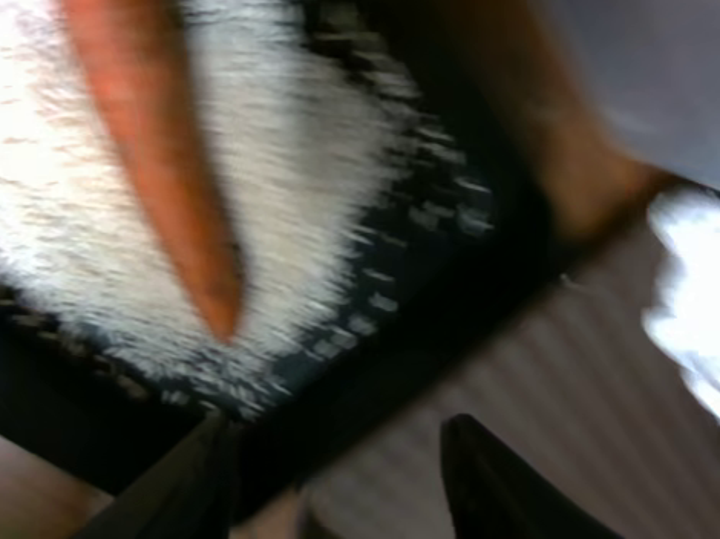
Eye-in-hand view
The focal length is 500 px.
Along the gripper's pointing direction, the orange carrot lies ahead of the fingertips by 8.9 centimetres.
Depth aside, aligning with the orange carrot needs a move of 6.0 centimetres left and 7.1 centimetres up.
